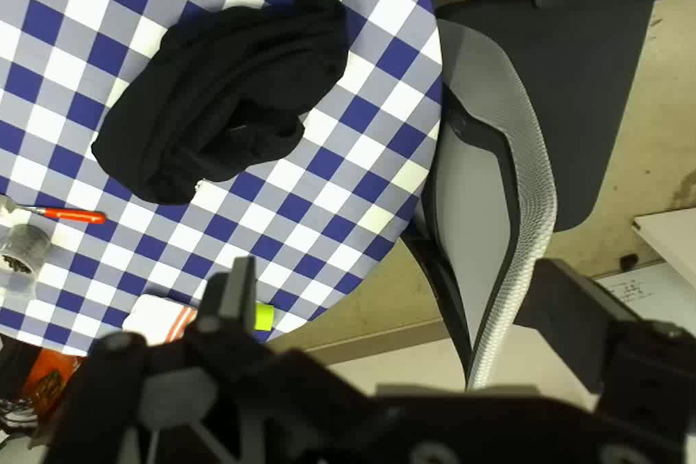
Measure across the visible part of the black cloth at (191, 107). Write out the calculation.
Real size ≈ 34.9 cm
Edge pixels: (93, 154), (346, 35)
Apparent size = sqrt((346 - 93)^2 + (154 - 35)^2) = 280 px
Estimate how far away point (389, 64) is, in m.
0.66
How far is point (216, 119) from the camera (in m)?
0.57
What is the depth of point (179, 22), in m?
0.62
